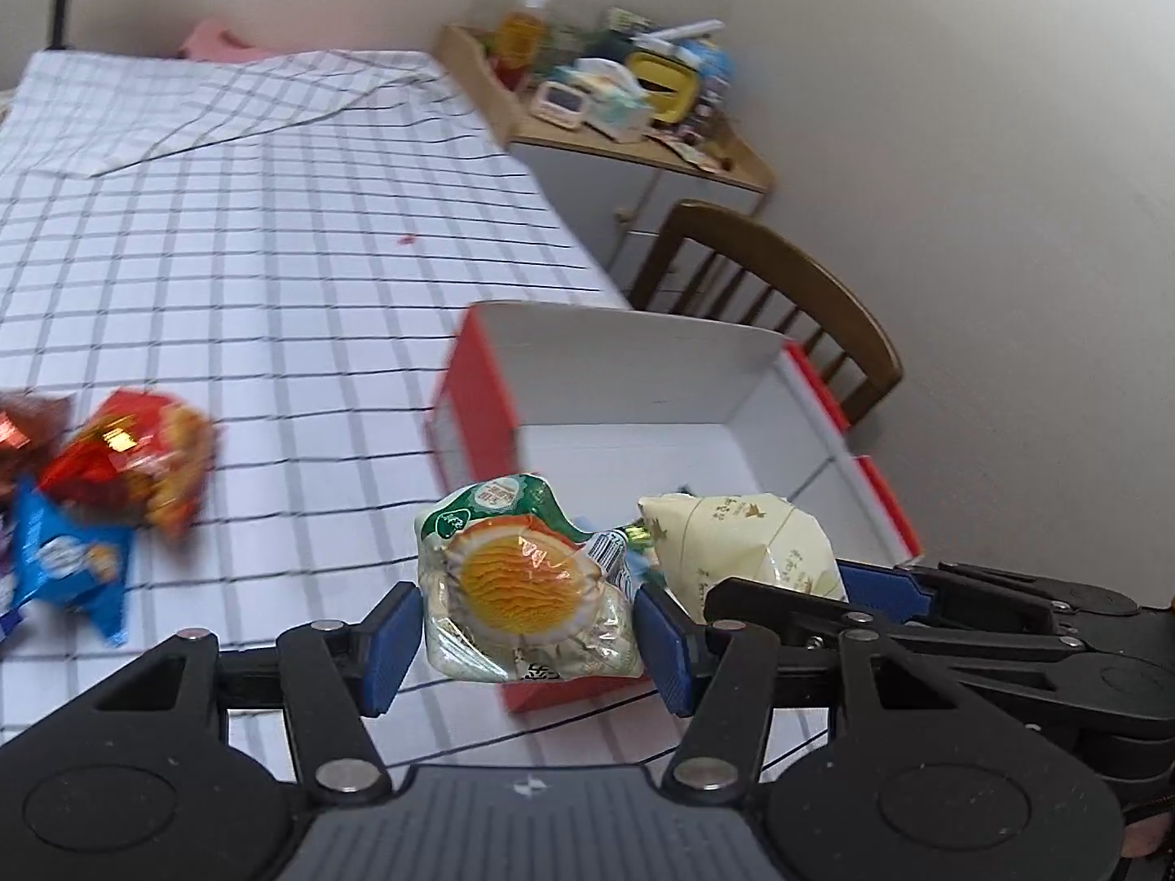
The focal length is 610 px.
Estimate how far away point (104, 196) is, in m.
0.465
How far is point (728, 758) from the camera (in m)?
0.062
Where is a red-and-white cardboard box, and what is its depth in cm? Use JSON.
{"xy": [613, 404], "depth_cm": 47.1}
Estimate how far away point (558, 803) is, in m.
0.056
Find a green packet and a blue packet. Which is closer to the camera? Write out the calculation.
Green packet: pixel (527, 596), depth ≈ 13.7 cm
Blue packet: pixel (65, 562), depth ≈ 22.6 cm
Comparison: 13.7 < 22.6
Closer to the camera: green packet
